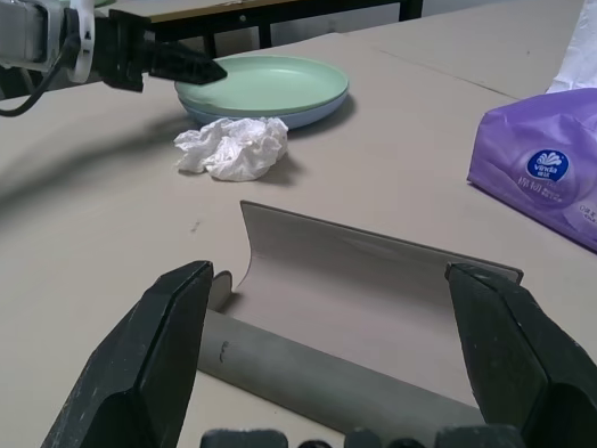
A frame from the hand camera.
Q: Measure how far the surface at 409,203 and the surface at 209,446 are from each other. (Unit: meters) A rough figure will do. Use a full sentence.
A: The 3D distance between the surface at 409,203 and the surface at 209,446 comes to 0.31 metres.
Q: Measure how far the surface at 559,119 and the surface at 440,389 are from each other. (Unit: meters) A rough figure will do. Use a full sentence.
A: The 3D distance between the surface at 559,119 and the surface at 440,389 comes to 0.20 metres.
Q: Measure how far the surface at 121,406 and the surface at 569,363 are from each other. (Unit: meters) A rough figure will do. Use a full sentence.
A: The 3D distance between the surface at 121,406 and the surface at 569,363 comes to 0.08 metres.
